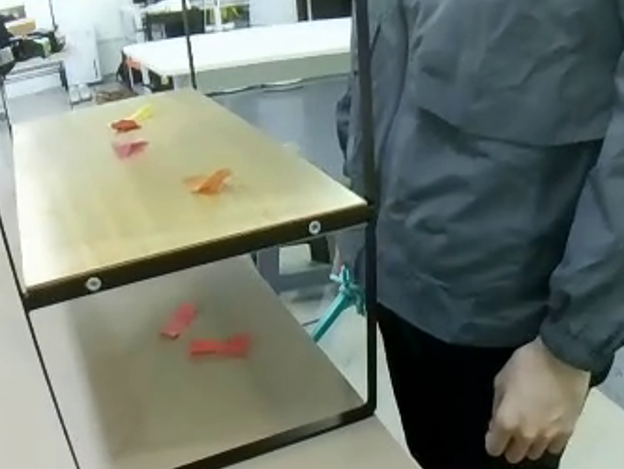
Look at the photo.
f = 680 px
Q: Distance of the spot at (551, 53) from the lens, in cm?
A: 48.7
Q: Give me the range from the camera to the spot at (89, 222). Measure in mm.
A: 400
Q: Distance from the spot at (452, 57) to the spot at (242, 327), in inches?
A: 11.5
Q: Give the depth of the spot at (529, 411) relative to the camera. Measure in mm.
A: 512
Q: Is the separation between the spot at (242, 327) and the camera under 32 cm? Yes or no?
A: No.
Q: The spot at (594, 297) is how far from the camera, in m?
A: 0.459
